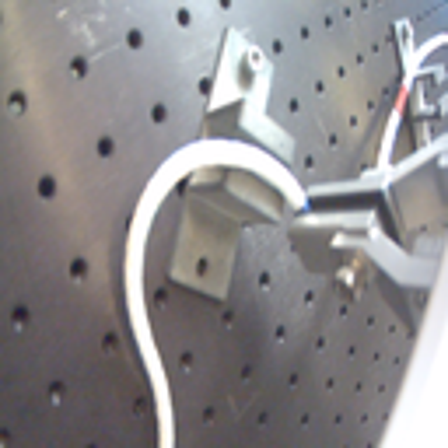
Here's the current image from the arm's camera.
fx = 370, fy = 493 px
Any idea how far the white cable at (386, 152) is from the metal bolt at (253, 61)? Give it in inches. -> 4.6
